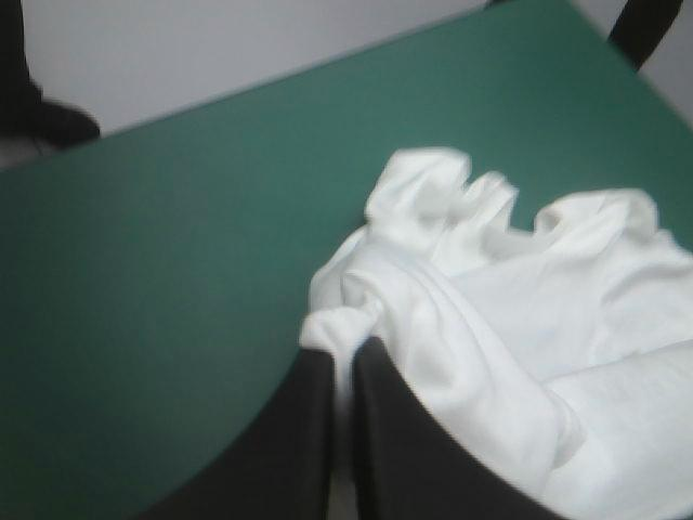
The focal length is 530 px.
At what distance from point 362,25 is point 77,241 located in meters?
1.115

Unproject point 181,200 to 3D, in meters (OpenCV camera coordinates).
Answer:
(-0.159, -0.032, 0.530)

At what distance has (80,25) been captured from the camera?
128.6 cm

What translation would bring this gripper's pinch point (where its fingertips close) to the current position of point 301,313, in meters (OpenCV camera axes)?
(-0.039, 0.043, 0.377)

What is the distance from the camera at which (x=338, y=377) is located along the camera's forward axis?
0.105m

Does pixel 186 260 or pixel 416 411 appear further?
pixel 186 260

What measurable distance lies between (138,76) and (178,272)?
35.82 inches

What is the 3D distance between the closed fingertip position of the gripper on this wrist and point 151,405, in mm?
380

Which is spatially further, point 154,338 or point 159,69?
point 159,69

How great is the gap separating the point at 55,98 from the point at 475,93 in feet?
3.205

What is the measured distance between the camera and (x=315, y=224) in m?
0.538

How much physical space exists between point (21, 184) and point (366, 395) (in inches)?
20.73

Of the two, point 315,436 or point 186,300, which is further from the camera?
point 186,300

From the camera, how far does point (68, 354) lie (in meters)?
0.455

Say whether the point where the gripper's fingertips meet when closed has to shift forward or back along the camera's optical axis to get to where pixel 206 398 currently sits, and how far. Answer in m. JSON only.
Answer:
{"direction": "forward", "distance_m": 0.335}

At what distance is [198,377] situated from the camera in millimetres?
461

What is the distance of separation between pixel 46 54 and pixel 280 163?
0.970 metres

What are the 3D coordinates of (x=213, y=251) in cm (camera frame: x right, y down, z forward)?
(-12.3, 1.8, 51.2)

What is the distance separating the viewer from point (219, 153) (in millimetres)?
557

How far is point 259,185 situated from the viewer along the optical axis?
1.799 feet

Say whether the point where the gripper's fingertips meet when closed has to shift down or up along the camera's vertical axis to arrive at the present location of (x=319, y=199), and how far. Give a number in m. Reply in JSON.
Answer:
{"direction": "up", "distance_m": 0.066}

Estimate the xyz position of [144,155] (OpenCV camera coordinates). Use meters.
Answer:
(-0.200, -0.079, 0.544)

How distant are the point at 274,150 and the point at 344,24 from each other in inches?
37.89

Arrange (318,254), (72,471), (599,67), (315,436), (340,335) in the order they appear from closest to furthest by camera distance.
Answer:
(315,436) → (340,335) → (72,471) → (318,254) → (599,67)

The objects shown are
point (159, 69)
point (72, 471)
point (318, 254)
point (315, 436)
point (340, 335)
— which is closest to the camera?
point (315, 436)

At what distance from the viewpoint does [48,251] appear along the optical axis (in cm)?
49.0

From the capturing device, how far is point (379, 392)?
0.090 meters
